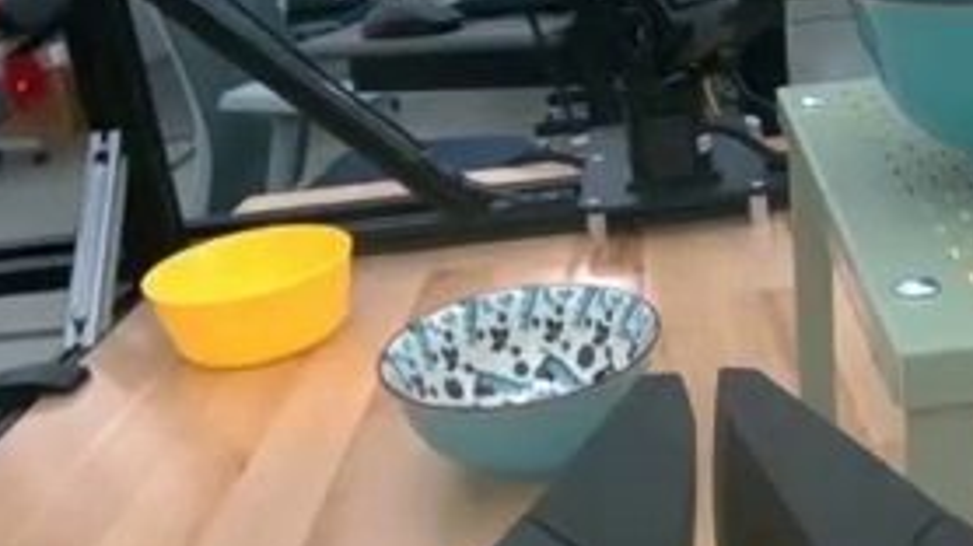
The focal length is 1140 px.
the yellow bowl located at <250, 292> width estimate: 10.3 centimetres.
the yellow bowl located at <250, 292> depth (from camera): 60.8 centimetres.
